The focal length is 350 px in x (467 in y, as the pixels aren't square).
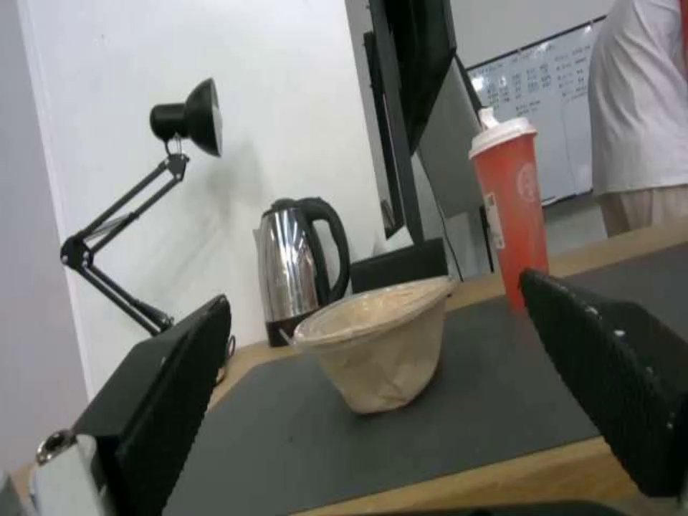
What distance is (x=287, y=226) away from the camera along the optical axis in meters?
0.753

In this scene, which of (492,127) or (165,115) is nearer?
(492,127)

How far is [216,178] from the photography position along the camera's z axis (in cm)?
89.8

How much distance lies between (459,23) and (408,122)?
1.815m

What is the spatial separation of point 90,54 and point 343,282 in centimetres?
81.1

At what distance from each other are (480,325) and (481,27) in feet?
8.591

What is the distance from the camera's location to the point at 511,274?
1.552 feet

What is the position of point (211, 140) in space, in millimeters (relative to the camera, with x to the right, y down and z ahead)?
(-268, -185, 704)

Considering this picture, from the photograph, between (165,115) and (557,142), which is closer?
(165,115)

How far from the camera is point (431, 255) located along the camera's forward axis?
28.23 inches

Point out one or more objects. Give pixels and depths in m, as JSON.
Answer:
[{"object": "written-on whiteboard", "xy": [534, 101], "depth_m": 2.492}]

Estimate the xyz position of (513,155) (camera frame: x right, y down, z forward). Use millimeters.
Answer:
(218, -102, 447)

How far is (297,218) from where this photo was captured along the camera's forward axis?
76.3 centimetres

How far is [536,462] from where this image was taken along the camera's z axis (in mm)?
195

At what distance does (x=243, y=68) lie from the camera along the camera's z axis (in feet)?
2.884

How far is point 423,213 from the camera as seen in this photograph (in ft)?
9.407

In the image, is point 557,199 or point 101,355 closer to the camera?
point 101,355

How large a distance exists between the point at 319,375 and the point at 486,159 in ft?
1.016
